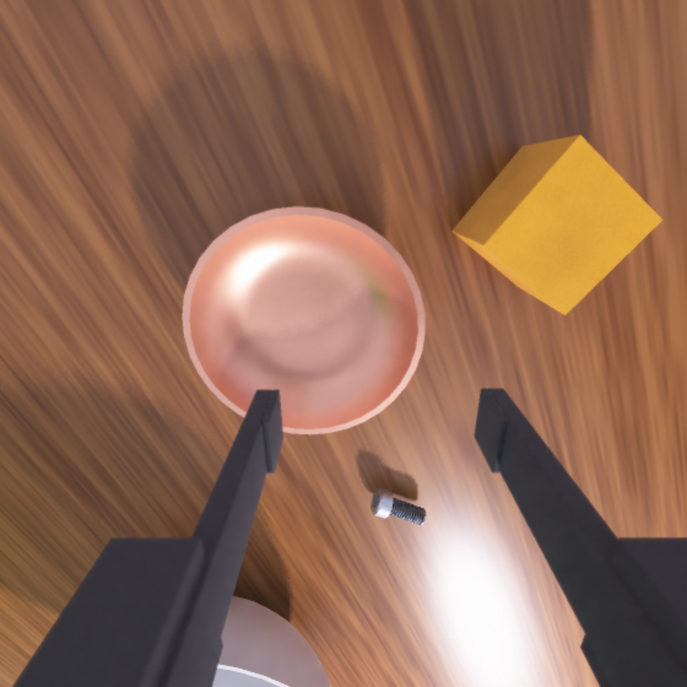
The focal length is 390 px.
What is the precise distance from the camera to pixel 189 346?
167mm

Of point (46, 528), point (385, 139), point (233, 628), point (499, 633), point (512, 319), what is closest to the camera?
point (385, 139)

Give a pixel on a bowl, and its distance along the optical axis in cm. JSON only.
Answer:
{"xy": [304, 318], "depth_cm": 18.4}

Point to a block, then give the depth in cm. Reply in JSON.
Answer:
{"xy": [557, 221], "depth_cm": 13.0}

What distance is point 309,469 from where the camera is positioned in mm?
224

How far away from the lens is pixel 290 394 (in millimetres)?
193

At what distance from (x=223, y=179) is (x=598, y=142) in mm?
156

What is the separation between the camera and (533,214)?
12.9cm

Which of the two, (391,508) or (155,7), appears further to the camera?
(391,508)

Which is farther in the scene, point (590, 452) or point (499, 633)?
point (499, 633)

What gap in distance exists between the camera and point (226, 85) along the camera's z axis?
0.496 ft

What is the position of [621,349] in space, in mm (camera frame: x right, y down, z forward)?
(140, 3, 195)

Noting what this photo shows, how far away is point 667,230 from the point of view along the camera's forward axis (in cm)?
17.2

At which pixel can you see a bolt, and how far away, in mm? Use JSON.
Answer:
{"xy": [395, 507], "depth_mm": 221}

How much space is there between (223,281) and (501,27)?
0.477 feet

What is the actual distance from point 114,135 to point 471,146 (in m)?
0.146

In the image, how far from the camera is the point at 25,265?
17.8cm

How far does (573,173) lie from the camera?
0.409 ft

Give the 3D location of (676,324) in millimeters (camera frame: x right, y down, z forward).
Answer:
(163, -9, 190)

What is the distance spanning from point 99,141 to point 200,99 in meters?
0.046
